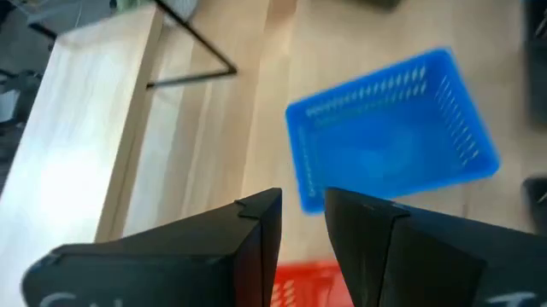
Operator: Camera distance of the red basket (metres)? A rough figure will do. Answer in JSON.
Robot: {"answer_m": 0.29}
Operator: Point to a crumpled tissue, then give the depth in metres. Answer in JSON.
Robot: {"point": null, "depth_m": null}
